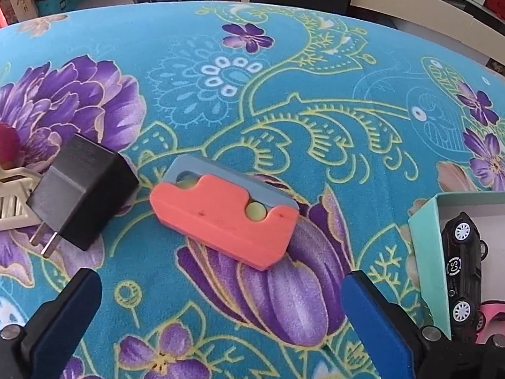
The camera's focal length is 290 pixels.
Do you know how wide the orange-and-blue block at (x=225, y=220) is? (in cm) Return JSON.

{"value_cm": 4.0}

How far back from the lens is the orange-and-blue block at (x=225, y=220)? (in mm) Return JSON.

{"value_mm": 132}

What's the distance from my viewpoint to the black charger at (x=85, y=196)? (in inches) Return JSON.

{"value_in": 5.0}

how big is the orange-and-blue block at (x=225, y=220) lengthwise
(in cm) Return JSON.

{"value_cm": 6.8}

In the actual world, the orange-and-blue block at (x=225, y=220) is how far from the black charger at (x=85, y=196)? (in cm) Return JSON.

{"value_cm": 6.8}

